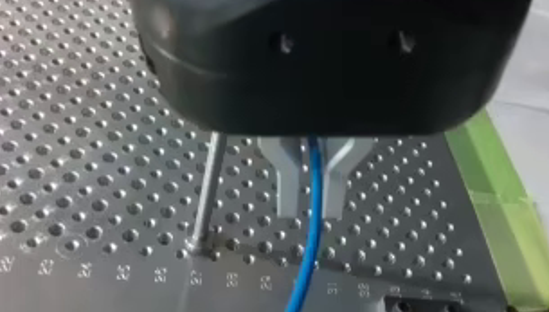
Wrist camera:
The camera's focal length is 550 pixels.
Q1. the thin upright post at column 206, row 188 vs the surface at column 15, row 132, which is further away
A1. surface at column 15, row 132

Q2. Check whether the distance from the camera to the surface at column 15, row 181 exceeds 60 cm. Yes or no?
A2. No.

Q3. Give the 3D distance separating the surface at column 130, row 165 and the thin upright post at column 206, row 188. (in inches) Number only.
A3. 3.5

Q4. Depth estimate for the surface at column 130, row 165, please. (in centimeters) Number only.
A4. 35.2

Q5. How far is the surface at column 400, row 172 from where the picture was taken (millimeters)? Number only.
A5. 402

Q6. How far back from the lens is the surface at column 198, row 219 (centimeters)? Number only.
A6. 30.2

